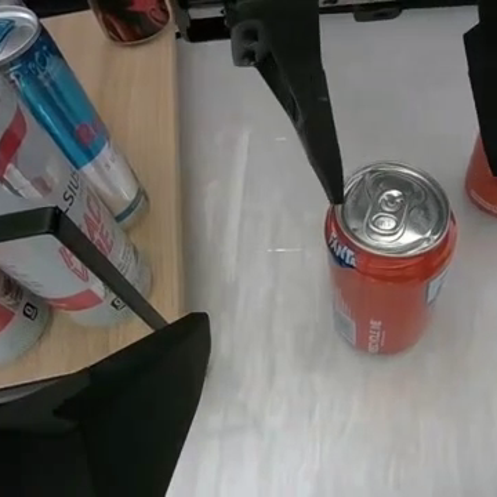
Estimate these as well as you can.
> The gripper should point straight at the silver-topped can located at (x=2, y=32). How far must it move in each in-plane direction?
left by 15.9 centimeters; up by 8.3 centimeters
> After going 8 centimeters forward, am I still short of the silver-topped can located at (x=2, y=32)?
yes
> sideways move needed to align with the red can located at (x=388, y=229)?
right by 2.4 centimeters
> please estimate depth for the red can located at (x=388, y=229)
roughly 20.1 centimeters
